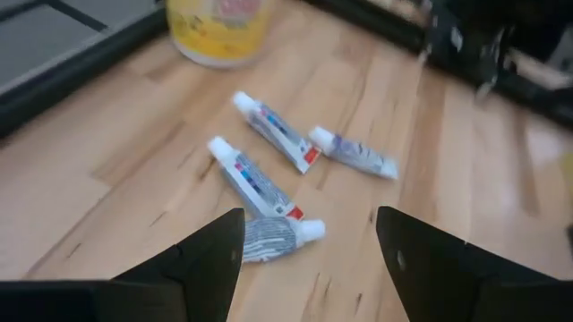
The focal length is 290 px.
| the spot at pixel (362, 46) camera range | 44.7 cm |
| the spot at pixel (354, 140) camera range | 32.7 cm |
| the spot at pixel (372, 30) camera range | 47.3 cm |
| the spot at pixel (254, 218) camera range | 24.3 cm |
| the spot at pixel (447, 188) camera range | 32.2 cm |
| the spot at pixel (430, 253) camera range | 7.4 cm |
